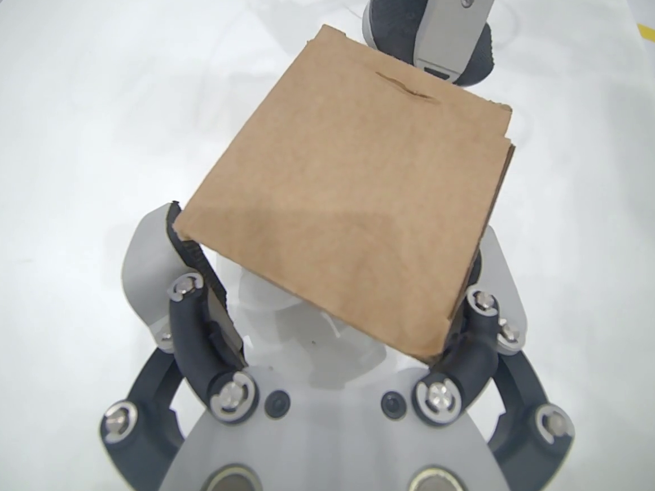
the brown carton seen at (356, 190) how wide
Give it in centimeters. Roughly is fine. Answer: 9 cm
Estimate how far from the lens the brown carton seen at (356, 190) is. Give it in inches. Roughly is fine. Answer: 3 in
